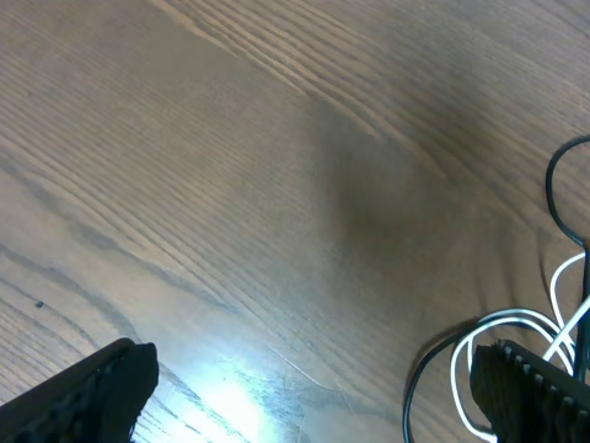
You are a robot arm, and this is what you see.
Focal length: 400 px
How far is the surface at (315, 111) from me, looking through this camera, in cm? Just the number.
34.2

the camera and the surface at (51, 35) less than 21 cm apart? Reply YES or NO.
NO

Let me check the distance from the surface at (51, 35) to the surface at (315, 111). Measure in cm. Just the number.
25.0

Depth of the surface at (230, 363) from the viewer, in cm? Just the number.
30.3

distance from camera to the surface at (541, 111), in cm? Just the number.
33.3

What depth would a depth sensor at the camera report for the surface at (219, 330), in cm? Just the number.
30.8

